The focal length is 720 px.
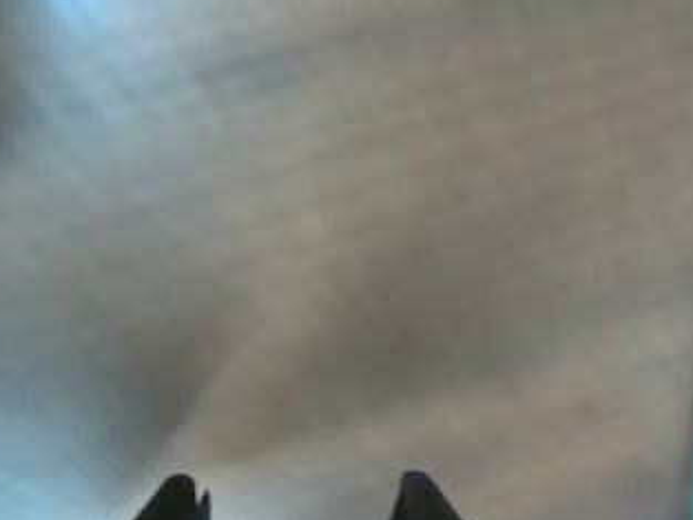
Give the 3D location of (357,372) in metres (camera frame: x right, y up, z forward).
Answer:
(0.002, -0.027, 0.171)

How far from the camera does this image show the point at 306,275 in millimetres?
156

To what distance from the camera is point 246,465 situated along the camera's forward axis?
0.163 meters

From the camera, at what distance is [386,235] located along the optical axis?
163 millimetres

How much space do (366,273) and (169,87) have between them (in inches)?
2.39

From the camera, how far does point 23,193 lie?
12.2 cm

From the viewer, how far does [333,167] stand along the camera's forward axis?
0.495ft

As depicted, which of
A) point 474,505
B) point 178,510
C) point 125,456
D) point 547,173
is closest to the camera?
point 178,510

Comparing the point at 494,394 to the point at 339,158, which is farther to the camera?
the point at 494,394

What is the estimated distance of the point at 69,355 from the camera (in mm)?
135

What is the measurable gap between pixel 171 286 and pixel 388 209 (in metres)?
0.051

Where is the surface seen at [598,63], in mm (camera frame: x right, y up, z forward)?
(60, 48, 178)

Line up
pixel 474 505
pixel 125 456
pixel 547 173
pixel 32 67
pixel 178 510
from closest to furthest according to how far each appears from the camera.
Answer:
1. pixel 178 510
2. pixel 32 67
3. pixel 125 456
4. pixel 547 173
5. pixel 474 505

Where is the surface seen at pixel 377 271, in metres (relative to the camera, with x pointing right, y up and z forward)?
(0.007, -0.003, 0.164)

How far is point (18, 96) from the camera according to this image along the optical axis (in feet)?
0.384

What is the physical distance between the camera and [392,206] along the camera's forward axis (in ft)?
0.529

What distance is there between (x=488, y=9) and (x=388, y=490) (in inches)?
4.69

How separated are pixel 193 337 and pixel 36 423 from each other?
3.5 centimetres

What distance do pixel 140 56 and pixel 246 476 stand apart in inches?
3.76

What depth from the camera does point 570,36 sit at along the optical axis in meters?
0.172

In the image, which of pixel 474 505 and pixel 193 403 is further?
pixel 474 505

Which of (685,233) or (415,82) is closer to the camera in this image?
(415,82)
